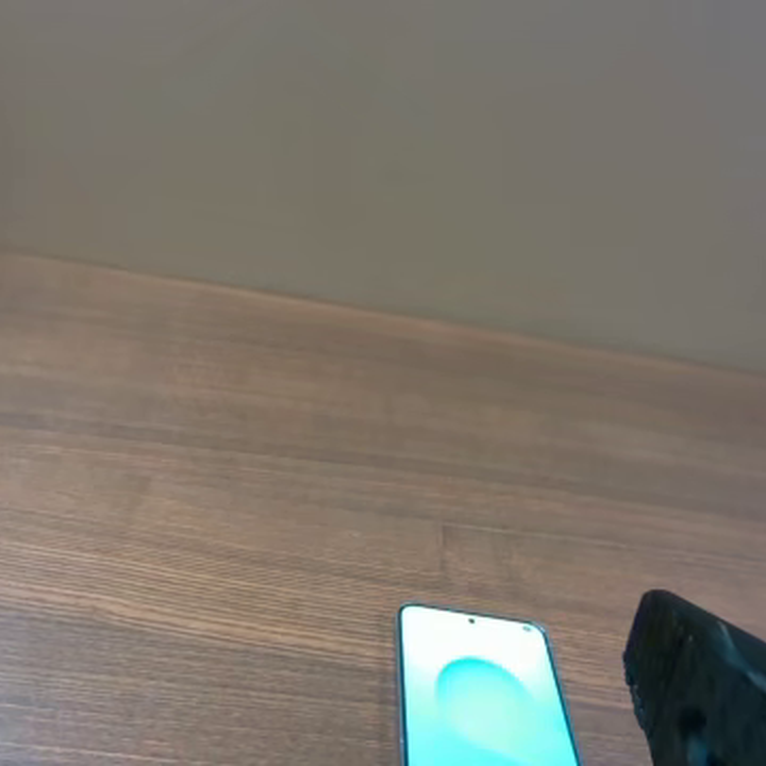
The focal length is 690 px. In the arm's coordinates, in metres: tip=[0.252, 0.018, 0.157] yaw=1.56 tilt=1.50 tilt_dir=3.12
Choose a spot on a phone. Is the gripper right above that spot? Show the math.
Phone: at (484, 709)
Where the gripper would land: below the image
Offset right in the image ≈ 0.103 m
Offset up in the image ≈ 0.109 m
Image right, in the arm's axes = (cos(yaw), sin(yaw)) = (cos(1.56), sin(1.56)) = (0.011, 1.000)
Image up, in the arm's axes = (-sin(yaw), cos(yaw)) = (-1.000, 0.011)
Move = offset right × image right + offset up × image up = 0.103 × (0.011, 1.000) + 0.109 × (-1.000, 0.011) = (-0.108, 0.104) m
New position = tip + move = (0.252, 0.018) + (-0.108, 0.104) = (0.144, 0.122) m
Length of the move = √((-0.108)² + 0.104²) = 0.150 m
Lined up (within 0.02 m)? 0.150 ≥ 0.02, so no
